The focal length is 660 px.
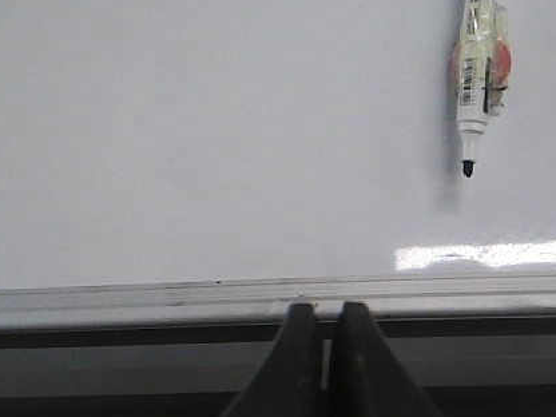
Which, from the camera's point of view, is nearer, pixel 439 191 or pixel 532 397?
pixel 439 191

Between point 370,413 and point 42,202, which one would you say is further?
point 42,202

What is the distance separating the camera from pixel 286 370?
0.09 meters

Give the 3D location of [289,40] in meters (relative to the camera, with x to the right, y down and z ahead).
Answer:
(0.006, -0.089, 0.344)

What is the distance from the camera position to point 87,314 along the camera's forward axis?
334mm

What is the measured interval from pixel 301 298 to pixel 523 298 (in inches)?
4.21

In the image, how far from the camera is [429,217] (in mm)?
325

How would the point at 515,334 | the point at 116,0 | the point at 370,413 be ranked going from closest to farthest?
the point at 370,413
the point at 515,334
the point at 116,0

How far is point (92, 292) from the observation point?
13.23 inches

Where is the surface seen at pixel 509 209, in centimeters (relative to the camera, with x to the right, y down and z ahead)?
(11.5, 0.0, 32.1)

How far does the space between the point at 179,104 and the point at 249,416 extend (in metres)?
0.28

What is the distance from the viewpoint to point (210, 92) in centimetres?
34.5

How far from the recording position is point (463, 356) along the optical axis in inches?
13.29

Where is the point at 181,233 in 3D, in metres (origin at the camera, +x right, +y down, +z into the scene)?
(-0.048, 0.012, 0.336)

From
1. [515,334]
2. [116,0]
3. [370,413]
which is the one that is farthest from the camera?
[116,0]

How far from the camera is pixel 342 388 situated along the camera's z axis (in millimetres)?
93

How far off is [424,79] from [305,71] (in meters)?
0.06

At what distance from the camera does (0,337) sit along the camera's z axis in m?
0.34

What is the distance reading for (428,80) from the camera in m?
0.33

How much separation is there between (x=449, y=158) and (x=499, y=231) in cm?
4.4

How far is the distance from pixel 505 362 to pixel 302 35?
0.20m

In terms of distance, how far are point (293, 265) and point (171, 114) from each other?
0.10 meters

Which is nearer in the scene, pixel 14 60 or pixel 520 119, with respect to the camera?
pixel 520 119
